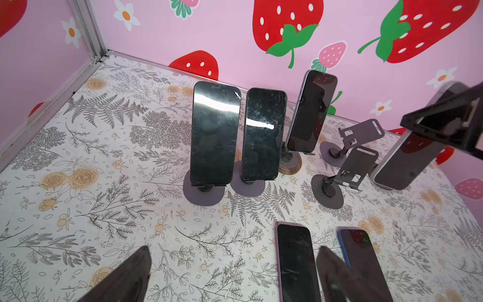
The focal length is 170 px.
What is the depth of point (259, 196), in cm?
35.7
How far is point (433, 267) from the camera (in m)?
0.372
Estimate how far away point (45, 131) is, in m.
0.321
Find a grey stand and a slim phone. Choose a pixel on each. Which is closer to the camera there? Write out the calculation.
Grey stand: pixel (207, 198), depth ≈ 32.7 cm
Slim phone: pixel (217, 99), depth ≈ 24.8 cm
Depths: 24.8 < 32.7
Closer to the camera: slim phone
